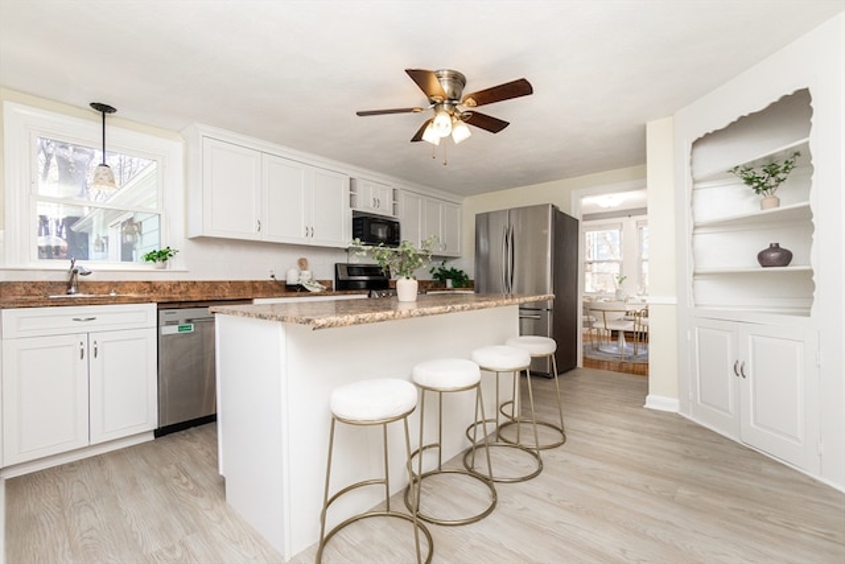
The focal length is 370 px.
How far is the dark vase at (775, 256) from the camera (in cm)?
251.2
